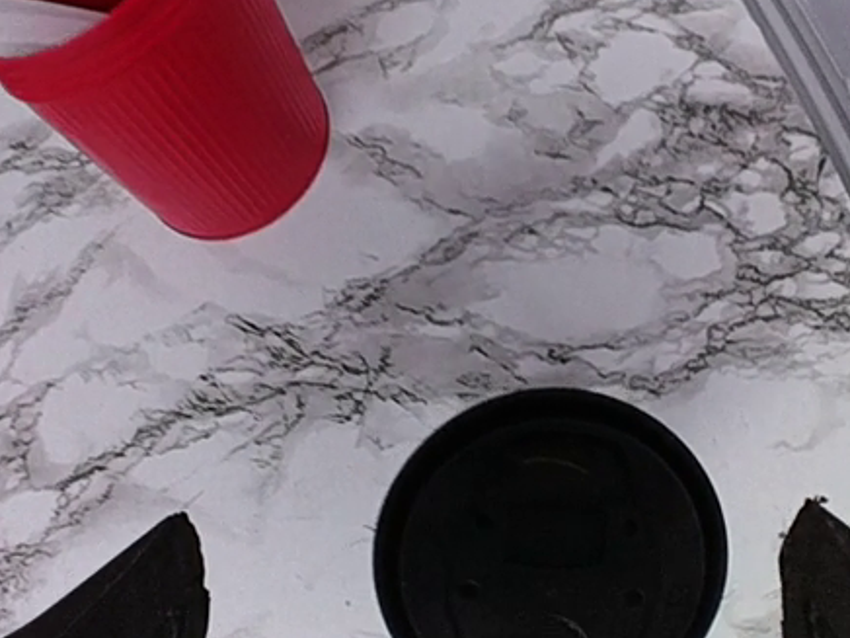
Suppose a tracker confused the two and placed the cup at the black round lid's location. In the image, is its error toward the right or left?
right
To drag a cursor across this photo from the cup to the black round lid, which way would you move the mouse, right or left?
right
A scan reads the image's pixels row by row starting from the top. Which does it reach first, the cup or the black round lid?
the cup
If depth keying removed only the more distant of the cup and the black round lid, would the black round lid stay in the picture?
yes
A horizontal line sweeps up the photo from the bottom edge. Which of the cup or the black round lid does it touch first?
the black round lid
